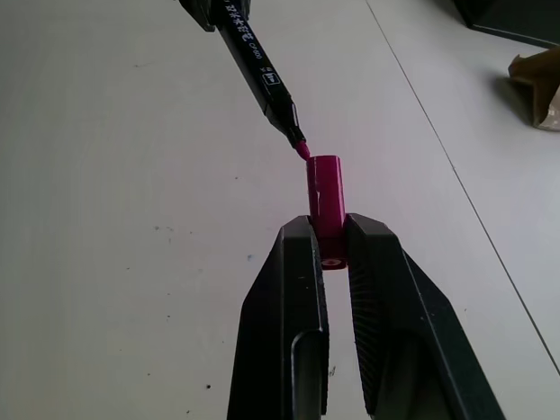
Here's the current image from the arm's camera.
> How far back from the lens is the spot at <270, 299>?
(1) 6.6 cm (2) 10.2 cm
1
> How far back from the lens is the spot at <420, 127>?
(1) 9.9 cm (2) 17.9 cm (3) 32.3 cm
3
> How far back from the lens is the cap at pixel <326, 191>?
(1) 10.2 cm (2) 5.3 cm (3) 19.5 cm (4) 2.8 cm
1
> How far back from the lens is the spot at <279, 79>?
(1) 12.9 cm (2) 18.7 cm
1
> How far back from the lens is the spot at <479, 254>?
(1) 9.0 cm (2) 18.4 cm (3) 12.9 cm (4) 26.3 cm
4
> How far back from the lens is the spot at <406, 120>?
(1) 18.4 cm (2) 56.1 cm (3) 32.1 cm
3
